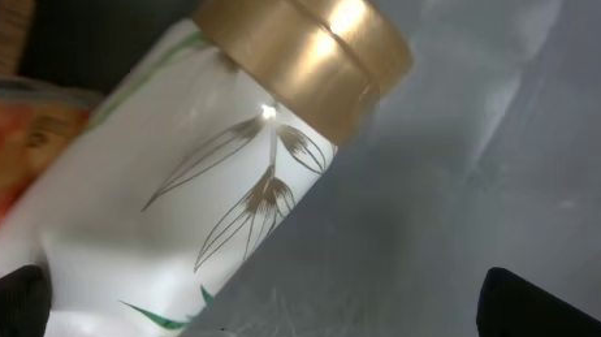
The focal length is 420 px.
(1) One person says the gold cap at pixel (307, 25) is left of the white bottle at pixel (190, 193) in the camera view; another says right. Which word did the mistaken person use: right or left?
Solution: left
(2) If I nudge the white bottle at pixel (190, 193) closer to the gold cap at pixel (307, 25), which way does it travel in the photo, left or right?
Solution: right
